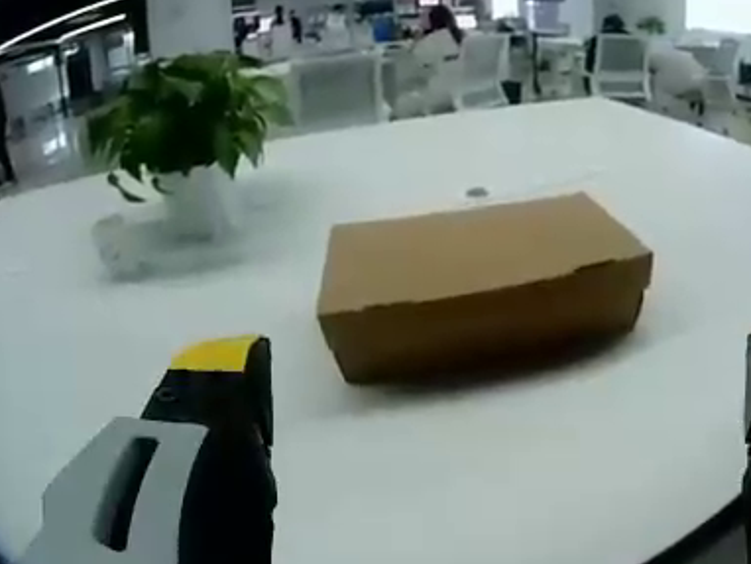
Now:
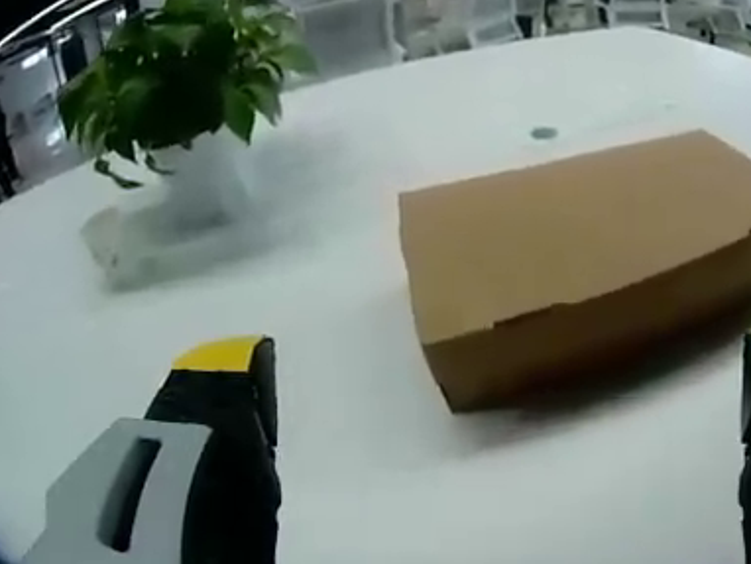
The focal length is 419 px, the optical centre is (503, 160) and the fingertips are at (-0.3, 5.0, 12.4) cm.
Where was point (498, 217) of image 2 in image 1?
[396, 245]
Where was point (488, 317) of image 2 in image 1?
[361, 303]
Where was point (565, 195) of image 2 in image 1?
[449, 234]
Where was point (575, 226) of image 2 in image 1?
[446, 255]
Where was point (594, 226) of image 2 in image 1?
[460, 256]
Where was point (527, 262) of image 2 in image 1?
[403, 275]
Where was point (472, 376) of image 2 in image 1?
[357, 350]
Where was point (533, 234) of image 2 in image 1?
[415, 258]
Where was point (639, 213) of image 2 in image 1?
[497, 250]
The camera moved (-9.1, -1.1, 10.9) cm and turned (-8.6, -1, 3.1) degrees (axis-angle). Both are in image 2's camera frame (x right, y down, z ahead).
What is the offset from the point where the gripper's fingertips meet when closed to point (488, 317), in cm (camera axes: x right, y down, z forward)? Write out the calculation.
In image 1: (361, 303)
Lens distortion: too large to triangulate
Depth ≈ 21.2 cm
Right of the camera ≈ -0.8 cm
Down from the camera ≈ 8.4 cm
Offset = (right, down, depth) - fingertips = (-0.8, 8.4, 21.2) - (-0.3, 5.0, 12.4) = (-0.5, 3.4, 8.8) cm
Between the fingers? no
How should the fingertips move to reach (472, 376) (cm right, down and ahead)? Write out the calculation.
In image 1: (357, 350)
Lens distortion: too large to triangulate
Depth ≈ 22.4 cm
Right of the camera ≈ -1.8 cm
Down from the camera ≈ 12.8 cm
Offset = (right, down, depth) - fingertips = (-1.8, 12.8, 22.4) - (-0.3, 5.0, 12.4) = (-1.5, 7.8, 10.0) cm
Between the fingers? no
